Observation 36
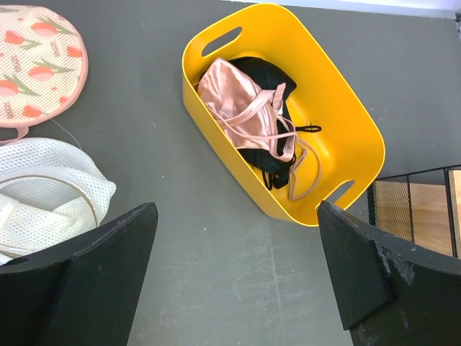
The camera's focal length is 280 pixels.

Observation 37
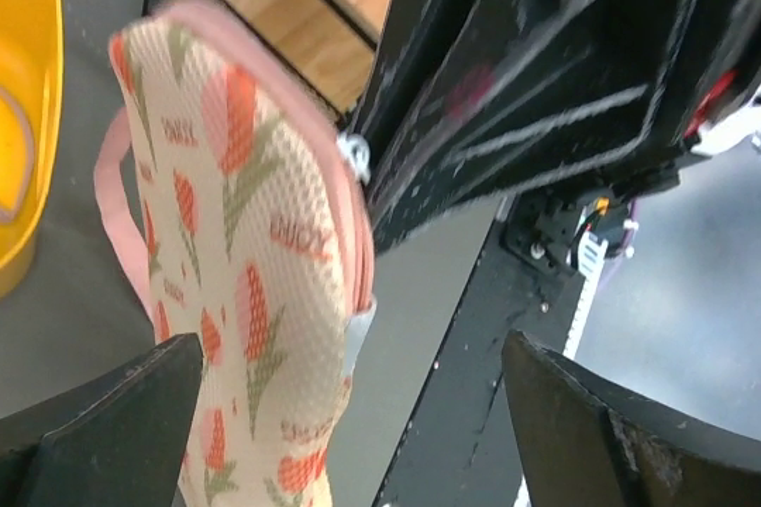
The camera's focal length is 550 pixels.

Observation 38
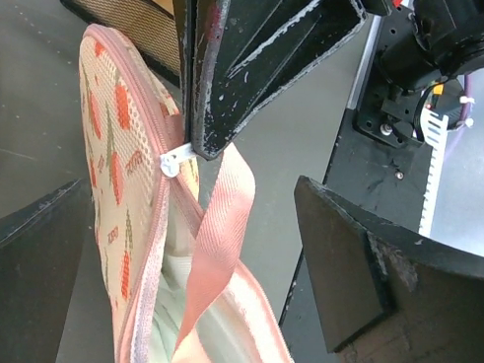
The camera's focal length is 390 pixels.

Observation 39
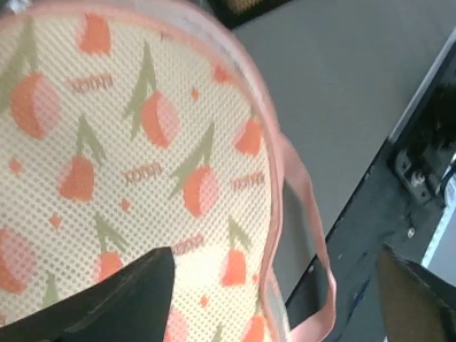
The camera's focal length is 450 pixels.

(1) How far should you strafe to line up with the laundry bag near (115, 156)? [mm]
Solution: Left: 81 millimeters.
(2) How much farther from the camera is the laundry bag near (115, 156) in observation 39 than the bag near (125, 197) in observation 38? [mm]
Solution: 43 millimeters.
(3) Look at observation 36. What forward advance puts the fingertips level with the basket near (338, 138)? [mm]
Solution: 288 millimeters.
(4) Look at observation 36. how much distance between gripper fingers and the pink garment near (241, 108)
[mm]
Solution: 301 millimeters.
